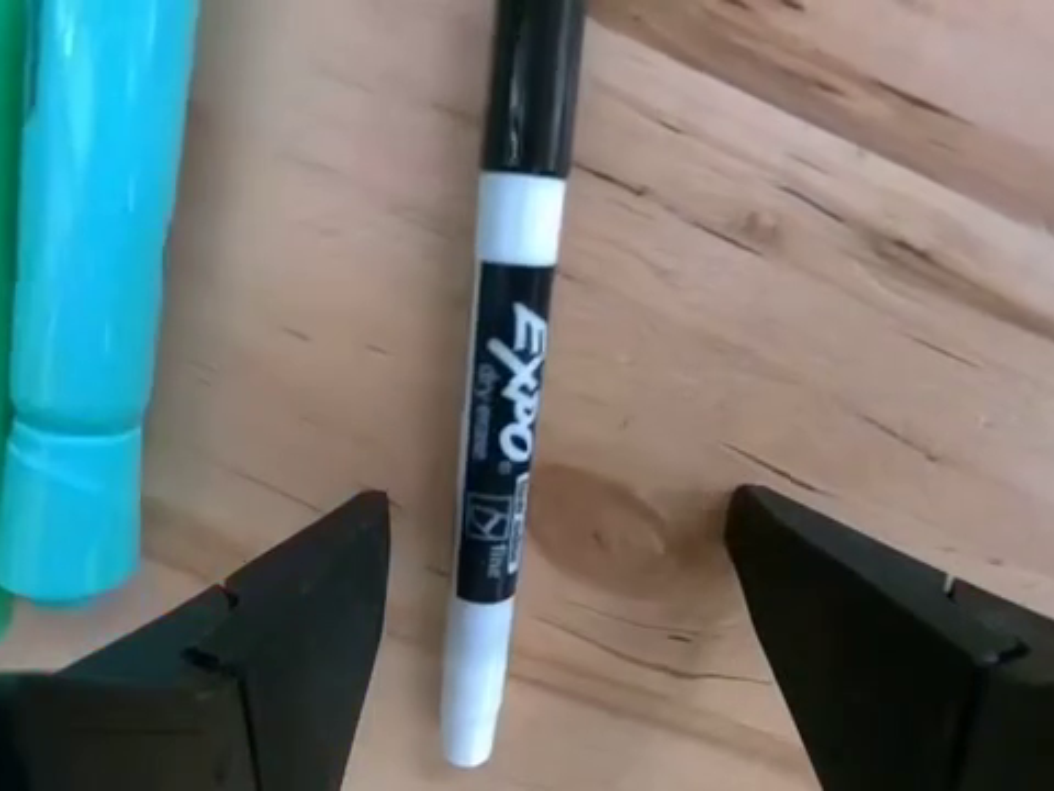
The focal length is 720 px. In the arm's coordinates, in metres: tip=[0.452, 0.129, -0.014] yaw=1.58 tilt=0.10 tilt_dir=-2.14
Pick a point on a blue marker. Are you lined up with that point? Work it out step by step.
Blue marker: pixel (108, 45)
Where the gripper would land: (571, 518)
Error right in the picture ≈ -0.047 m
Error up in the picture ≈ 0.062 m
Picture right, in the arm's axes = (cos(yaw), sin(yaw)) = (cos(1.58), sin(1.58)) = (-0.009, 1.000)
Picture up, in the arm's axes = (-sin(yaw), cos(yaw)) = (-1.000, -0.009)
Move = error right · picture right + error up · picture up = -0.047 · (-0.009, 1.000) + 0.062 · (-1.000, -0.009) = (-0.062, -0.048) m
Goal = tip + move = (0.452, 0.129) + (-0.062, -0.048) = (0.390, 0.081) m
Distance to move = √((-0.062)² + (-0.048)²) = 0.078 m
Lined up (within 0.02 m)? 0.078 ≥ 0.02, so no
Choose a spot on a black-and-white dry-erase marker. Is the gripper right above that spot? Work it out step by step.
Black-and-white dry-erase marker: pixel (539, 45)
Where the gripper would land: (571, 518)
Error right in the picture ≈ -0.005 m
Error up in the picture ≈ 0.063 m
Picture right, in the arm's axes = (cos(yaw), sin(yaw)) = (cos(1.58), sin(1.58)) = (-0.009, 1.000)
Picture up, in the arm's axes = (-sin(yaw), cos(yaw)) = (-1.000, -0.009)
Move = error right · picture right + error up · picture up = -0.005 · (-0.009, 1.000) + 0.063 · (-1.000, -0.009) = (-0.063, -0.006) m
Goal = tip + move = (0.452, 0.129) + (-0.063, -0.006) = (0.389, 0.123) m
Distance to move = √((-0.063)² + (-0.006)²) = 0.063 m
Lined up (within 0.02 m)? 0.063 ≥ 0.02, so no
